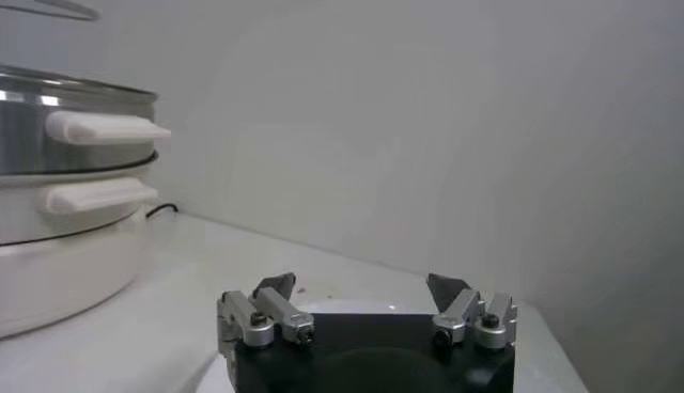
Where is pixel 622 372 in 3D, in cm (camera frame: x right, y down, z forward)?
(43.3, 27.2, 54.3)

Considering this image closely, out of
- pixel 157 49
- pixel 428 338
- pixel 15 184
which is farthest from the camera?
pixel 157 49

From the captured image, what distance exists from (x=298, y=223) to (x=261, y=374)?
49.7 centimetres

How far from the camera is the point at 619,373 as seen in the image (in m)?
0.55

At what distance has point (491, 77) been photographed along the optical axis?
502mm

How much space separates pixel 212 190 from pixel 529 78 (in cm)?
55.3

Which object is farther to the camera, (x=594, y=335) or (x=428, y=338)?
(x=594, y=335)

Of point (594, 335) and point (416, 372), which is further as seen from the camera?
point (594, 335)

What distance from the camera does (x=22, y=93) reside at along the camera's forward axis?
9.96 inches

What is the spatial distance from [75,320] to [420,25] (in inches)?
21.88

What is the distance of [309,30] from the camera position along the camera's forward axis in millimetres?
553

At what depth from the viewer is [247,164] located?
0.62 metres

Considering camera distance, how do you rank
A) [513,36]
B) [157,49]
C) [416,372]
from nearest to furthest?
[416,372]
[513,36]
[157,49]

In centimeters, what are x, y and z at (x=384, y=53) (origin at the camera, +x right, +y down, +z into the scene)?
(5.8, -21.9, 53.1)

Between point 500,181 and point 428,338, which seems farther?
point 500,181

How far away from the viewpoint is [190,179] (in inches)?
25.75

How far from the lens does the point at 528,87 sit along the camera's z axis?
19.39 inches

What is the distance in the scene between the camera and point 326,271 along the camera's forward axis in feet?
1.76

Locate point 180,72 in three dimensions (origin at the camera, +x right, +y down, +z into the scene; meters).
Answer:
(-0.296, -0.225, 0.621)

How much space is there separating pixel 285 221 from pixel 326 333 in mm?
481

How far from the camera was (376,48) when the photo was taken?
1.747ft

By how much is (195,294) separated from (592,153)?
56.3 centimetres

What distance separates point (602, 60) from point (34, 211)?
65.4cm
